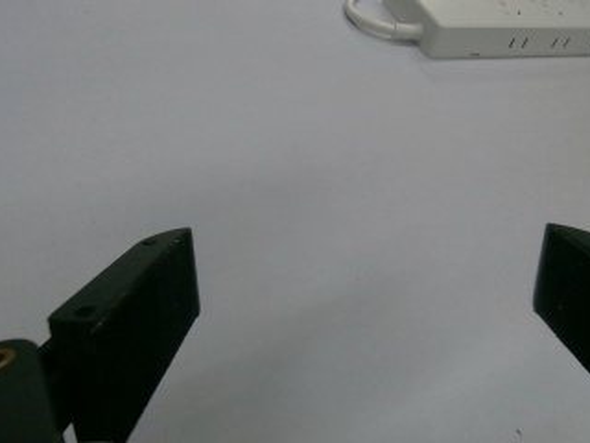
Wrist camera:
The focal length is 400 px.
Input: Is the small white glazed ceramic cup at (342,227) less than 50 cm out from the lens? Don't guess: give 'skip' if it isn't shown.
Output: skip
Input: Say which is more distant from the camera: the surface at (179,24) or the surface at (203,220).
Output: The surface at (179,24).
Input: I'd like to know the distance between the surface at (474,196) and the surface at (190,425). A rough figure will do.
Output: 17 cm.
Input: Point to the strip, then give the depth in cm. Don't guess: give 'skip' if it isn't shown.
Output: (524,28), 29 cm
